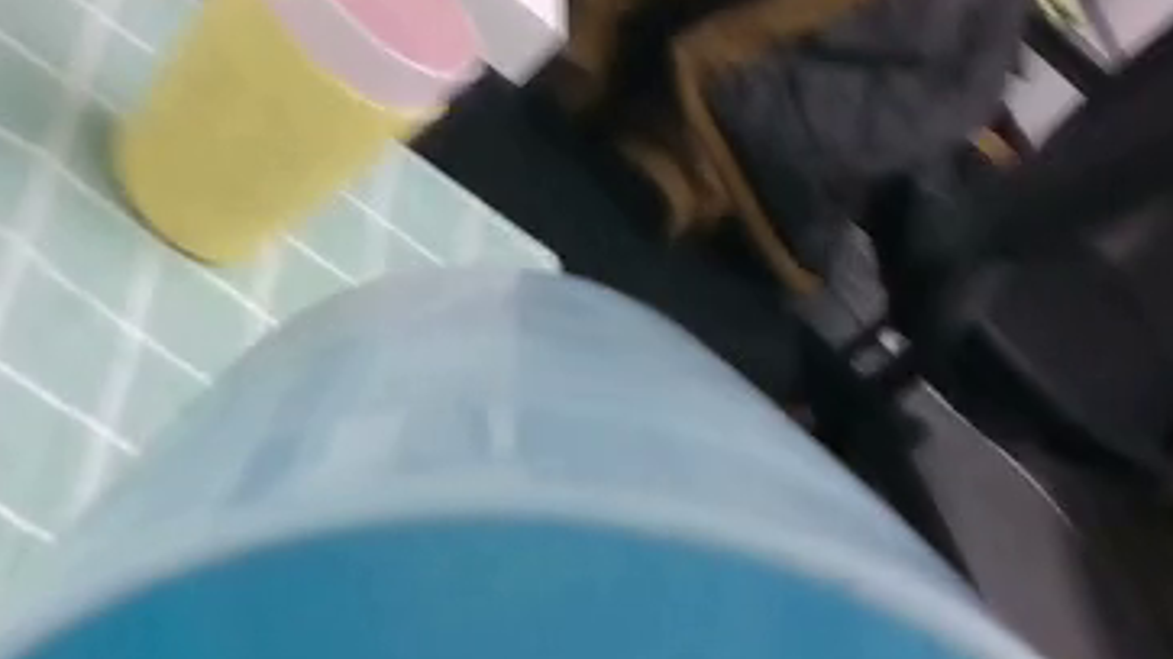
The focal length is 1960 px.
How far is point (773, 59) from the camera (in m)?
1.710
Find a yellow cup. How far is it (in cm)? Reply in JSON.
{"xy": [331, 43], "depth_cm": 53.6}
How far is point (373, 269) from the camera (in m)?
0.672
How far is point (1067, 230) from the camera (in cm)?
213.6
